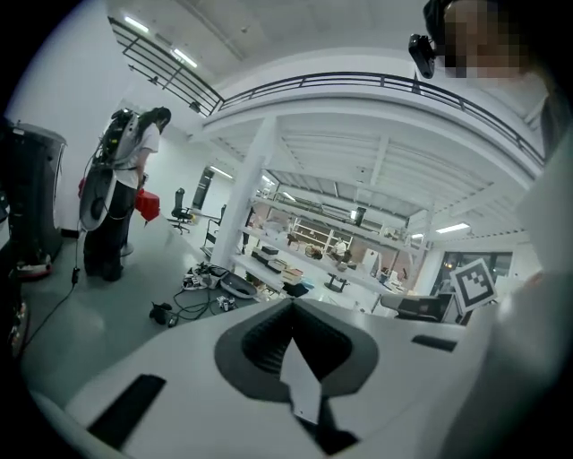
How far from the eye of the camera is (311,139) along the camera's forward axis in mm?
2191

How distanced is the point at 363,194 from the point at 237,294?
176.4 cm

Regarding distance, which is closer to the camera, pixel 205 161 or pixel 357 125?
pixel 357 125

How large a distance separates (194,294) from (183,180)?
171.37 inches

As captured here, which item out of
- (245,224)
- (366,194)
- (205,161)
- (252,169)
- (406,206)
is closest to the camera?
(406,206)

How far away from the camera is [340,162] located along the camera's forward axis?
2.554m

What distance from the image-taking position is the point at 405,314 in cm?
15.8

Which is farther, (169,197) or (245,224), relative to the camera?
(169,197)

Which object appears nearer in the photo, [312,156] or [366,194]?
[366,194]

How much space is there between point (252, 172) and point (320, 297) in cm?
171.1

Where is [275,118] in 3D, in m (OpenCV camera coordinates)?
(-0.202, -1.558, 1.544)

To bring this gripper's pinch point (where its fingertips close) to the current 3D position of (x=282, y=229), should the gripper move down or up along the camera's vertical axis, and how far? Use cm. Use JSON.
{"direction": "up", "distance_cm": 7.4}

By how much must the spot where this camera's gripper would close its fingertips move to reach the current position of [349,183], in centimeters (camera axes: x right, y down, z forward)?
(55.6, -51.1, 107.0)

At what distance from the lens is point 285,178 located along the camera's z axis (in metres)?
1.902

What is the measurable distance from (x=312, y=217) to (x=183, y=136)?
16.206 feet

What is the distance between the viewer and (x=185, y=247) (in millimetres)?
1993

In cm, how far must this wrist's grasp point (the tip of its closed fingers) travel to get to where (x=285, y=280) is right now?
144.3

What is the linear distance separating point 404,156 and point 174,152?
5.725 m

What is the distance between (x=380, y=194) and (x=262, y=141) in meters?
1.540

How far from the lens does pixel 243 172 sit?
162.1cm

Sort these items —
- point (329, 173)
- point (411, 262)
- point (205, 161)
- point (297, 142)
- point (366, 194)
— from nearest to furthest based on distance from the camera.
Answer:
point (411, 262) → point (366, 194) → point (297, 142) → point (329, 173) → point (205, 161)

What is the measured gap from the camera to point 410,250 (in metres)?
0.914

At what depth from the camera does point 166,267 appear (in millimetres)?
1264

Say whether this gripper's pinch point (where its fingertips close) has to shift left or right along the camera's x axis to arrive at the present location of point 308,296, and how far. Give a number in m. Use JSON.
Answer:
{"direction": "right", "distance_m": 0.190}

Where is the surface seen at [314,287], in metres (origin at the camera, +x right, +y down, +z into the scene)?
(0.318, 0.716, 1.652)

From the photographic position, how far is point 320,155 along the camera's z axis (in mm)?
2596

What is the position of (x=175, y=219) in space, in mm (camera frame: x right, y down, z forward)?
(-3860, -423, 3784)
